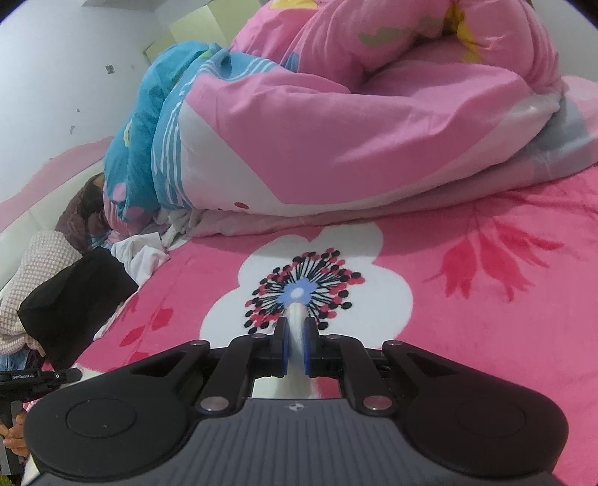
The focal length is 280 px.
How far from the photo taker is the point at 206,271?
43.2cm

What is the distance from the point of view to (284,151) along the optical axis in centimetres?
25.2

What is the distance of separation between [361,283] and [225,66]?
16.48 inches

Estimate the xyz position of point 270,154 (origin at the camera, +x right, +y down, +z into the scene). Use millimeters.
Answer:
(-27, -100, 261)

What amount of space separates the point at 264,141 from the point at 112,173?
2.069 ft

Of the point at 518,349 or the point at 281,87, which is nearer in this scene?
the point at 518,349

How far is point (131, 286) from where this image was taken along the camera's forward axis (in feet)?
1.665

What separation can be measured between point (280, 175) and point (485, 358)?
24.7 centimetres

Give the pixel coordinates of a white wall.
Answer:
[56,74]

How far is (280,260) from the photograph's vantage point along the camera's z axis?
1.193 ft

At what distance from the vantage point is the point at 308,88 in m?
0.232

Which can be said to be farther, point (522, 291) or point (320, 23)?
point (320, 23)

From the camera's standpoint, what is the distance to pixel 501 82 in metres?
0.178

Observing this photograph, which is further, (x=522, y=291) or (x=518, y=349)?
(x=522, y=291)

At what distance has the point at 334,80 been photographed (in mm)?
322

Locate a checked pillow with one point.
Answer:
(33, 269)

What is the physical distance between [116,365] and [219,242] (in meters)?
0.283

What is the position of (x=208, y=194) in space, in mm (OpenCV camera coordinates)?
(-125, -88, 373)

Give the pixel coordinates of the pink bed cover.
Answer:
(486, 318)

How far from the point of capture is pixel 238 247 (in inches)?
17.48

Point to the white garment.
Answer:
(296, 313)
